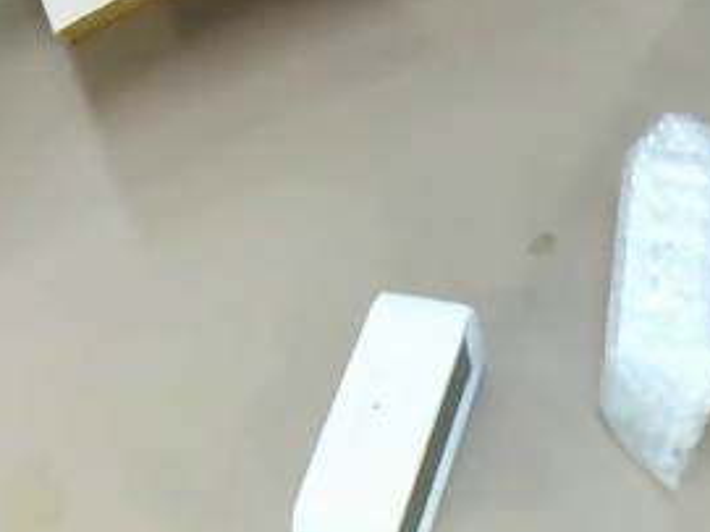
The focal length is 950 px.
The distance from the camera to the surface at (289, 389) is 52 cm.
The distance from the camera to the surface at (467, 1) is 67 cm.
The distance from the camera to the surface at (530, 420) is 49 cm.
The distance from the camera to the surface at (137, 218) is 61 cm.
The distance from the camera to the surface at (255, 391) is 53 cm.
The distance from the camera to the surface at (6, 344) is 58 cm.
